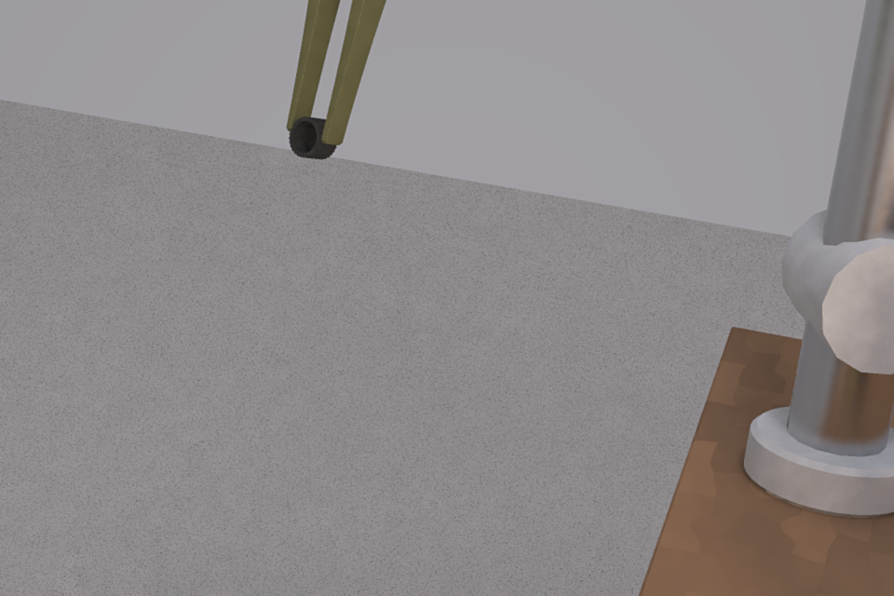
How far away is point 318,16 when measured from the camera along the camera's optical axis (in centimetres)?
104.4

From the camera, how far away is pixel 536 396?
3619 millimetres

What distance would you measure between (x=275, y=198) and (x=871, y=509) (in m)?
3.90

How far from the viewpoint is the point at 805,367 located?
1.12m

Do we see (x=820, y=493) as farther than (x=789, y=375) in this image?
No

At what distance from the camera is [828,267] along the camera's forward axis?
1077 millimetres

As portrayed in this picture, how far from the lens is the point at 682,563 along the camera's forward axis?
101.8 centimetres

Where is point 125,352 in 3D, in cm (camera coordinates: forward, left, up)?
(359.5, 68.8, -11.7)

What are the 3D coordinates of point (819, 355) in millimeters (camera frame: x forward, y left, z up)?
(1112, -246, -38)

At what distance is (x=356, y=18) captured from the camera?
3.357 feet

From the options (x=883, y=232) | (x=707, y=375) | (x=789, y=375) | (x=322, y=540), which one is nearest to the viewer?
(x=883, y=232)

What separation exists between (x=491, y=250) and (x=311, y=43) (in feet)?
11.80

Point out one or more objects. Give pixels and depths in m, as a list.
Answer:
- cap [309,139]: 1.065 m

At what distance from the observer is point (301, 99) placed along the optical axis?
1.05 metres

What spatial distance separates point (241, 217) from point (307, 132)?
143.58 inches

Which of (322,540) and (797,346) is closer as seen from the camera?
(797,346)

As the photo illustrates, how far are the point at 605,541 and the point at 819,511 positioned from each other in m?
1.89

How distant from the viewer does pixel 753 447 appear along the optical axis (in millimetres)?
1143
